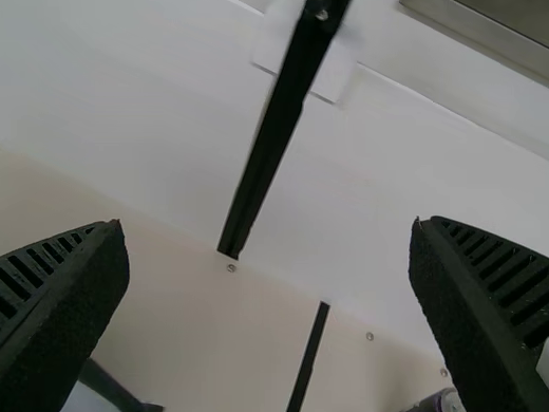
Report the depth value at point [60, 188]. 69.1 cm
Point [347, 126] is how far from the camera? 46.1 cm
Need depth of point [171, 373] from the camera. 56.2 cm
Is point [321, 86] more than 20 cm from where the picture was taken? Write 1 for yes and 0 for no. 1
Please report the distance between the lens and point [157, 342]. 58.1 cm
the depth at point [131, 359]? 55.8 cm
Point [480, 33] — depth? 49.9 cm
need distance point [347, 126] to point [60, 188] 49.1 cm
